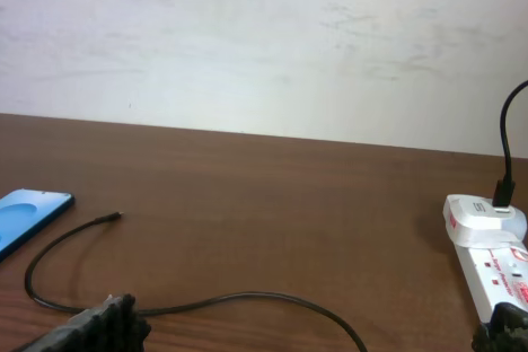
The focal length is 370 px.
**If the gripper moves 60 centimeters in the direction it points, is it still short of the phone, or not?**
Nope

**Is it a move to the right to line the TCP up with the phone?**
Nope

